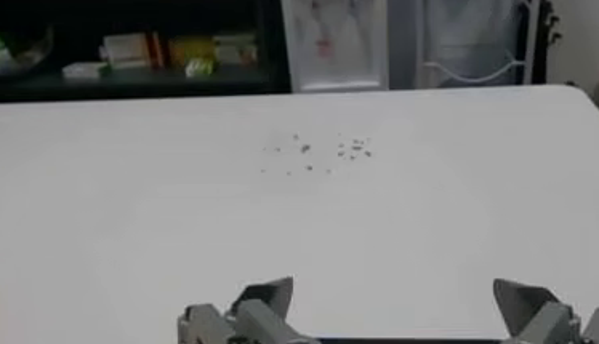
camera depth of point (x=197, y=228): 18 inches
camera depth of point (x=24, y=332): 15 inches
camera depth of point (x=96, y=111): 28 inches
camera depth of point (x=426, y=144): 21 inches
